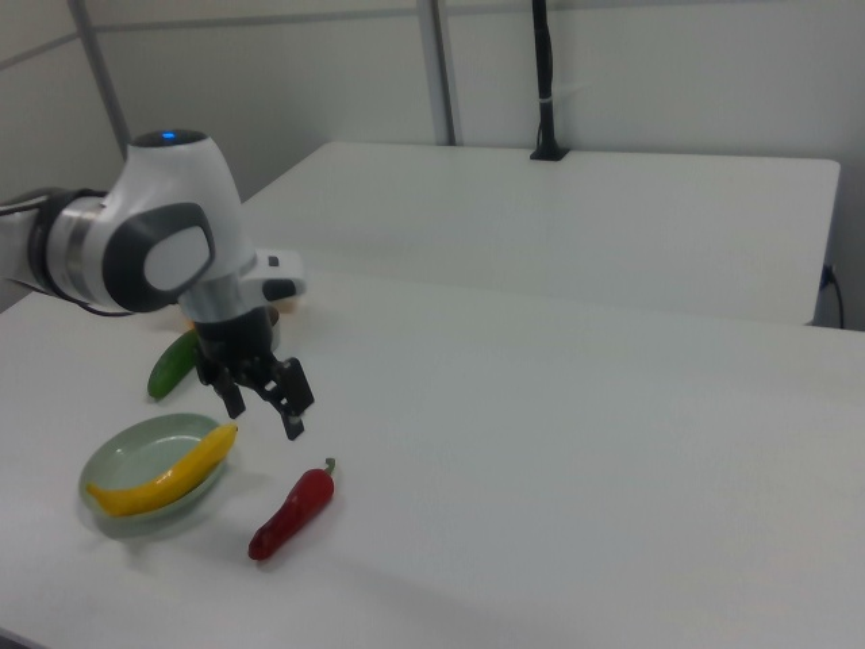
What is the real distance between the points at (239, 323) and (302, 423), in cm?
14.4
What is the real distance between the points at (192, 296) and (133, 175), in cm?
13.4
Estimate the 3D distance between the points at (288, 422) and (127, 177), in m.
0.314
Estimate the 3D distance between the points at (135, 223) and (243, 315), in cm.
17.5
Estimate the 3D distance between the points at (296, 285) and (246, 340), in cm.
7.8
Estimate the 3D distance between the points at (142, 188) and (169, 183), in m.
0.024
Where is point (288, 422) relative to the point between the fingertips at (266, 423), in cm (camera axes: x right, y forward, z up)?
3.3, -4.4, 0.7
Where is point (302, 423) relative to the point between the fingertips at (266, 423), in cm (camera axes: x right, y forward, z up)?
4.6, -3.6, 0.4
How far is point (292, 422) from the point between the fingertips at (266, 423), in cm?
6.0
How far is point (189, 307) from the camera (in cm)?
80.6
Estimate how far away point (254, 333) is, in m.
0.841
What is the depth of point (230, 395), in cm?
94.2
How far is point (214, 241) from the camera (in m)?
0.764
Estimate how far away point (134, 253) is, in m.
0.681
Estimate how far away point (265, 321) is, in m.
0.855
